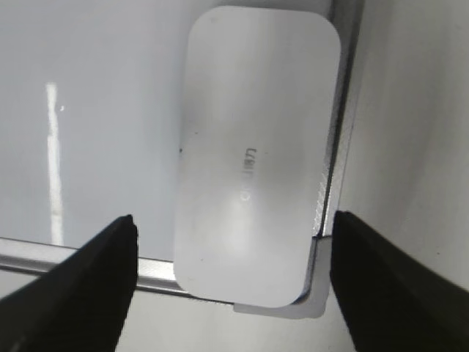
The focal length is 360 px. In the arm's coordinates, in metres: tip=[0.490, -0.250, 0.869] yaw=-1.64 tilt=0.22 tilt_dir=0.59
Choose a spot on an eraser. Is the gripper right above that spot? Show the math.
Eraser: at (257, 154)
Going straight down, the gripper lands at: (244, 191)
Error right in the image: about 0.006 m
Error up in the image: about 0.017 m
Image right, in the arm's axes = (cos(yaw), sin(yaw)) = (cos(-1.64), sin(-1.64)) = (-0.069, -0.998)
Image up, in the arm's axes = (-sin(yaw), cos(yaw)) = (0.998, -0.069)
Move = error right * image right + error up * image up = 0.006 * (-0.069, -0.998) + 0.017 * (0.998, -0.069) = (0.017, -0.007) m
New position = tip + move = (0.490, -0.250) + (0.017, -0.007) = (0.507, -0.257) m
Length of the move = sqrt(0.017^2 + (-0.007)^2) = 0.018 m
Lined up (within 0.02 m)? 0.018 < 0.02, so yes
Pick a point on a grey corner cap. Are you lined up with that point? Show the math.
Grey corner cap: at (316, 301)
Going straight down, the gripper lands at: (244, 191)
Error right in the image: about 0.036 m
Error up in the image: about -0.063 m
Image right, in the arm's axes = (cos(yaw), sin(yaw)) = (cos(-1.64), sin(-1.64)) = (-0.069, -0.998)
Image up, in the arm's axes = (-sin(yaw), cos(yaw)) = (0.998, -0.069)
Move = error right * image right + error up * image up = 0.036 * (-0.069, -0.998) + (-0.063) * (0.998, -0.069) = (-0.065, -0.032) m
New position = tip + move = (0.490, -0.250) + (-0.065, -0.032) = (0.425, -0.282) m
Length of the move = sqrt((-0.065)^2 + (-0.032)^2) = 0.072 m
Lined up (within 0.02 m)? 0.072 >= 0.02, so no
